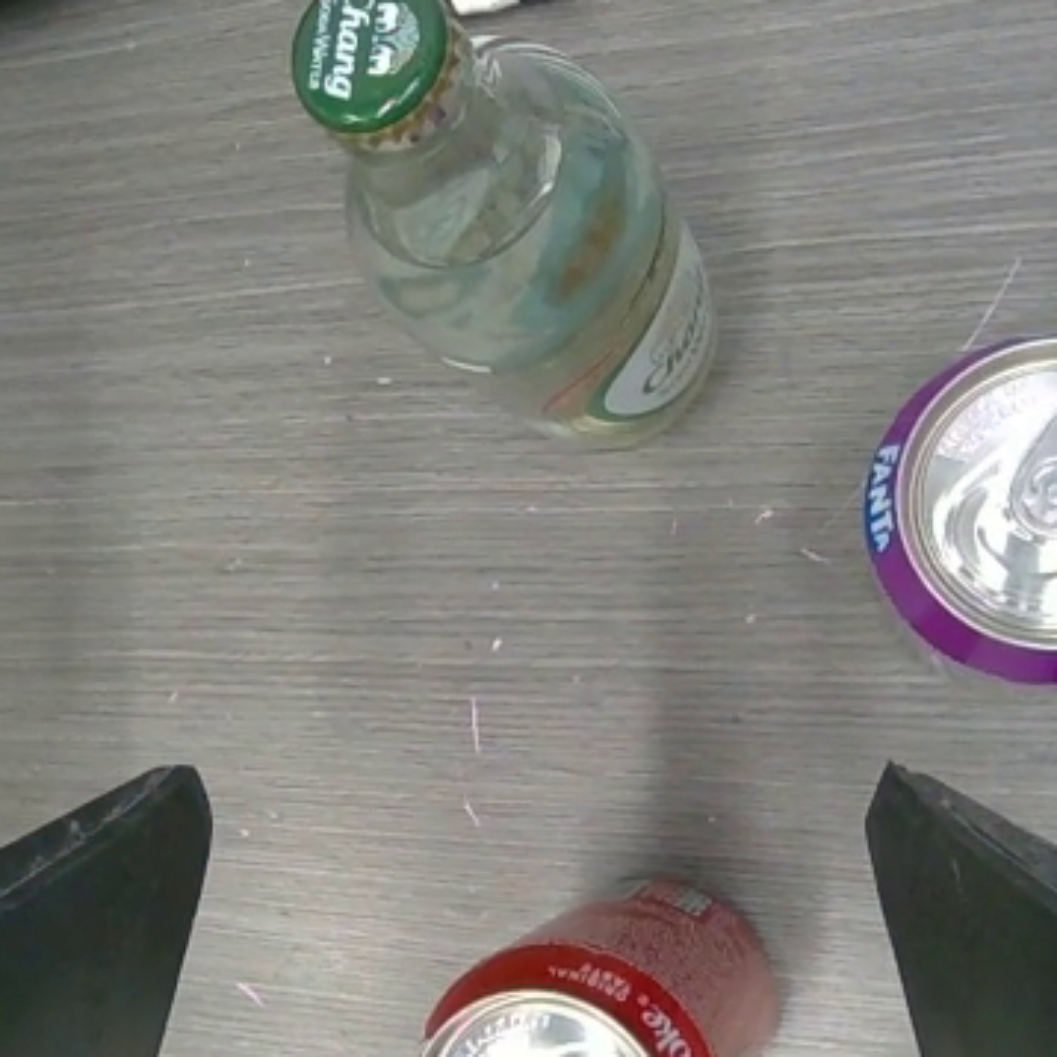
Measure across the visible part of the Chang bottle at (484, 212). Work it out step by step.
Physical span ≈ 5.8 cm
Opposite edges: (376, 288), (621, 118)
Span in the image = √((621 - 376)² + (288 - 118)²) = 298 px
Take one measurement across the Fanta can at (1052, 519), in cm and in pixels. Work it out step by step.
Physical span ≈ 6.0 cm
Opposite edges: (1052, 338), (1052, 683)
Span in the image = 683 - 338 = 345 px
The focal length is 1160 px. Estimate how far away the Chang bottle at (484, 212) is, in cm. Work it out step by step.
Distance from the camera = focal length × physical span / span in the image = 1160 × 5.8 / 298 = 22.6 cm
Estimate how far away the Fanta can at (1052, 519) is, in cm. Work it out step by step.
Distance from the camera = focal length × physical span / span in the image = 1160 × 6.0 / 345 = 20.2 cm
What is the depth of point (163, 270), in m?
0.387
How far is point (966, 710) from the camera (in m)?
0.307
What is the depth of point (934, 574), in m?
0.204
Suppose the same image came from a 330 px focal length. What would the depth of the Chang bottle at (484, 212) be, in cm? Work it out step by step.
Distance from the camera = focal length × physical span / span in the image = 330 × 5.8 / 298 = 6.4 cm
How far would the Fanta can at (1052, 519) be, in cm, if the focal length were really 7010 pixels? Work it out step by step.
Distance from the camera = focal length × physical span / span in the image = 7010 × 6.0 / 345 = 121.9 cm
